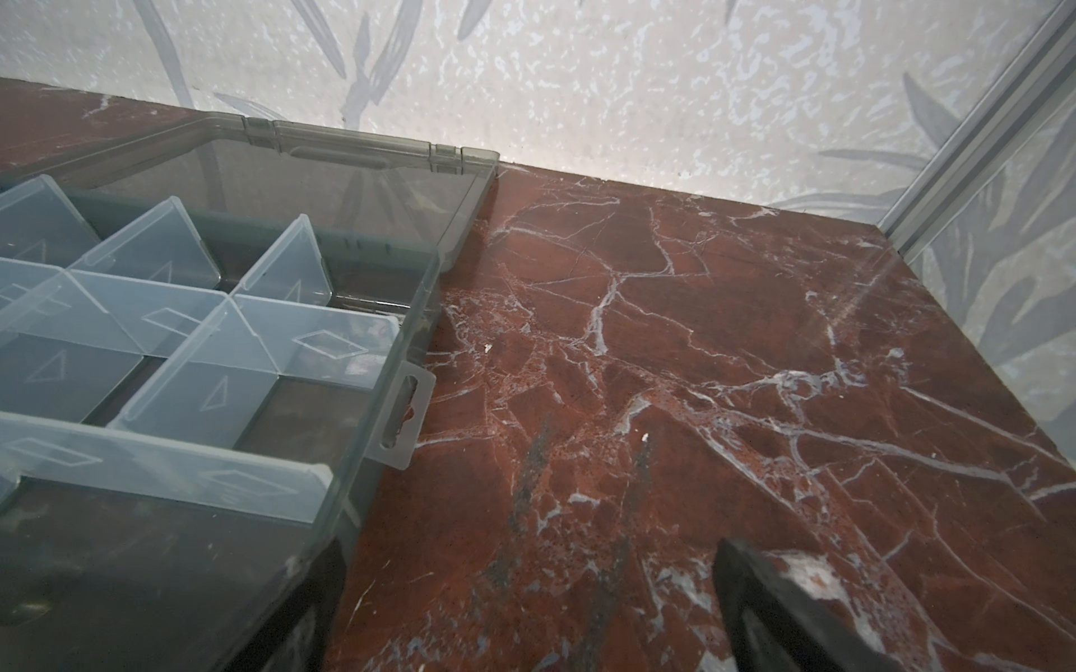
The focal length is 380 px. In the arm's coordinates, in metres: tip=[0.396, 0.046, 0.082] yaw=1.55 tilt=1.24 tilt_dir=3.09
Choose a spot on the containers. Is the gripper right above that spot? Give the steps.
Containers: pixel (222, 384)
Going straight down, the gripper lands at: (505, 620)
Offset right in the picture ≈ -0.128 m
Offset up in the picture ≈ 0.074 m
Picture right, in the arm's axes = (cos(yaw), sin(yaw)) = (cos(1.55), sin(1.55)) = (0.021, 1.000)
Picture up, in the arm's axes = (-sin(yaw), cos(yaw)) = (-1.000, 0.021)
Move = offset right × picture right + offset up × picture up = -0.128 × (0.021, 1.000) + 0.074 × (-1.000, 0.021) = (-0.077, -0.126) m
Target = tip + move = (0.396, 0.046) + (-0.077, -0.126) = (0.319, -0.080) m
Distance to move = √((-0.077)² + (-0.126)²) = 0.148 m
Lined up (within 0.02 m)? 0.148 ≥ 0.02, so no
